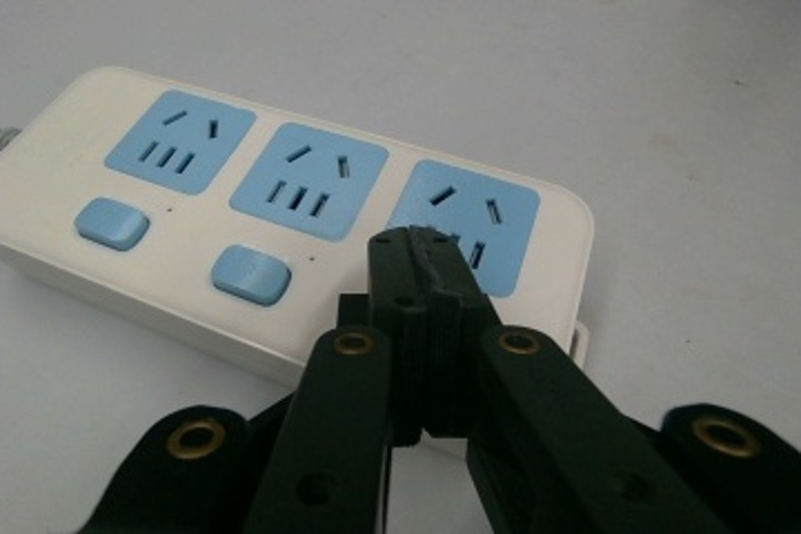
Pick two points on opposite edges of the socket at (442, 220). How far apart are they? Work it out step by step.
Physical span ≈ 3.3 cm
Opposite edges: (398, 206), (525, 246)
Apparent span = √((525 - 398)² + (246 - 206)²) = 133 px
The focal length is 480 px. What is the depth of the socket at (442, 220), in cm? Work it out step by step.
Distance = focal length × physical span / apparent span = 480 × 3.3 / 133 = 11.9 cm
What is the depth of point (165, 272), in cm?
11.9
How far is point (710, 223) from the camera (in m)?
0.15
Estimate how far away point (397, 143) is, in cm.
13.7
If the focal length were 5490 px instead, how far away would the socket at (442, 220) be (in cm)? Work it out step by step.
Distance = focal length × physical span / apparent span = 5490 × 3.3 / 133 = 136.2 cm
